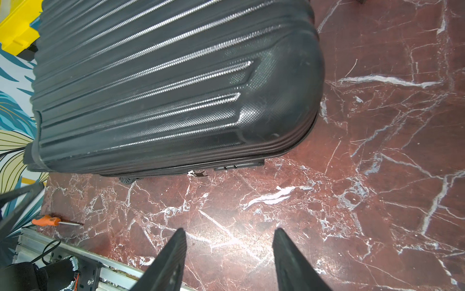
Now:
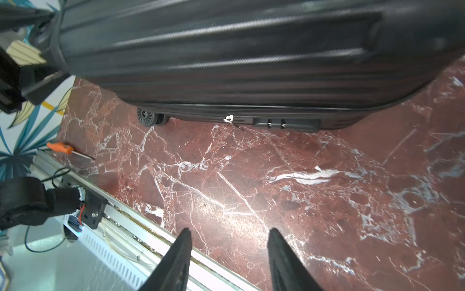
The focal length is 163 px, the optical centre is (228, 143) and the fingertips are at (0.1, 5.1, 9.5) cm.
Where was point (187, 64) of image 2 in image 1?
[141, 158]
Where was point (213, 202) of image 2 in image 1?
[200, 239]
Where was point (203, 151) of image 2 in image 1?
[183, 194]
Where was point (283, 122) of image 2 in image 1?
[235, 165]
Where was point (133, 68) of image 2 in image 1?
[102, 164]
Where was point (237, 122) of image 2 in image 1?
[199, 173]
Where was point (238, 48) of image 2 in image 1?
[171, 148]
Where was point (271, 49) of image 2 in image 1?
[192, 144]
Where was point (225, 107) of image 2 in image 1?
[185, 167]
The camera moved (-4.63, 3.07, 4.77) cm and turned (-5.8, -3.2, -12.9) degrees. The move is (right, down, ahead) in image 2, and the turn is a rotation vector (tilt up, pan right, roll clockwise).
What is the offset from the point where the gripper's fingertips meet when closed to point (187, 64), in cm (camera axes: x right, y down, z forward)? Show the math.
Same point in image 1: (141, 158)
Lens distortion: small, but non-square pixels can throw off triangulation
Depth ≈ 11.8 cm
Right of the camera ≈ -3.0 cm
Down from the camera ≈ -5.3 cm
From the fingertips = (right, down, depth) − fingertips = (-3.0, -5.3, 11.8) − (0.1, 5.1, 9.5) = (-3.1, -10.4, 2.3) cm
Is that point where the fingertips would close? no
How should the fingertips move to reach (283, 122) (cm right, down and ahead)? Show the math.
Same point in image 1: (235, 165)
Lens distortion: small
Corrected for the turn = (235, 165) rotated by (5.8, 3.2, 12.9) degrees = (241, 151)
Shift in x = 241 − 283 = -42 px
Pixels from centre = 241 − 228 = 13 px
Depth = (focal length × move right − pixels from centre × move ahead) ÷ shift = (163 × (-4.63) − 13 × 4.77) ÷ (-42) = (-754.69 − 62.01) ÷ (-42) = -816.7 ÷ (-42) = 19.4 cm
Right of the camera = (x − centre x) × depth ÷ focal length = (283 − 228) × 19.4 ÷ 163 = 6.5 cm
Down from the camera = (y − centre y) × depth ÷ focal length = (122 − 143) × 19.4 ÷ 163 = -2.5 cm
From the fingertips = (right, down, depth) − fingertips = (6.5, -2.5, 19.4) − (0.1, 5.1, 9.5) = (6.4, -7.6, 9.9) cm
Is that point where the fingertips would close? no
